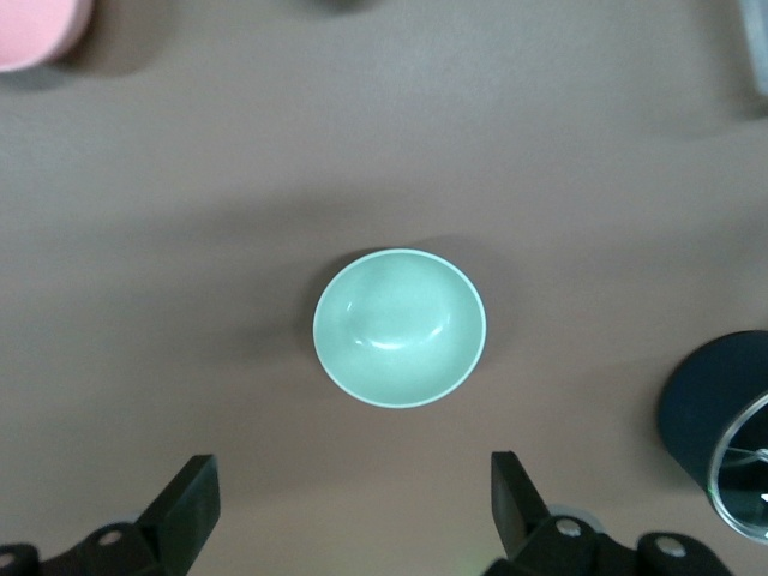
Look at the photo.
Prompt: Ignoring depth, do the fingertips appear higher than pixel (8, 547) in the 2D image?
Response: yes

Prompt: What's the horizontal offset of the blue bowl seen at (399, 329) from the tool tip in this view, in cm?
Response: right 2.4 centimetres

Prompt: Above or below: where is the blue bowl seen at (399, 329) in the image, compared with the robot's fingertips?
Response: above

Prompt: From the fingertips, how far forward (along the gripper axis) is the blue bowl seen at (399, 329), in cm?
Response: 24.9 centimetres

